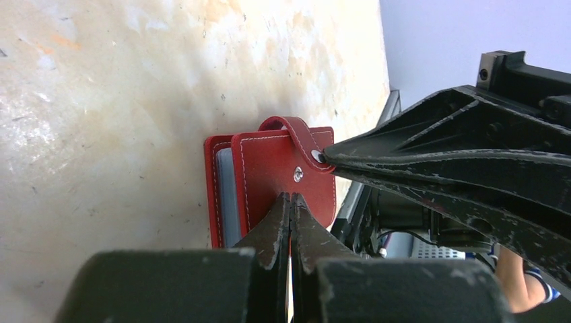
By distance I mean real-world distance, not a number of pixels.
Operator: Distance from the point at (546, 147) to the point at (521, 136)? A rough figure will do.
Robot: About 1 cm, straight-line.
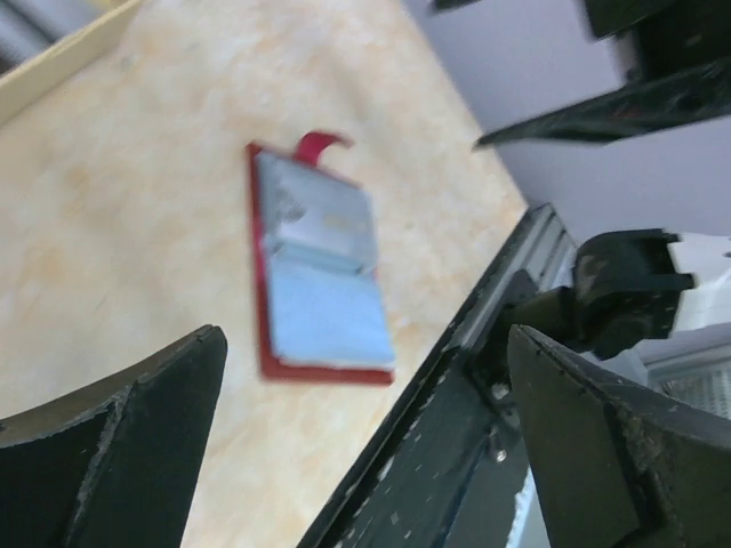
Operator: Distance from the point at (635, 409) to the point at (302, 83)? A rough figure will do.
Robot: About 37 cm, straight-line.
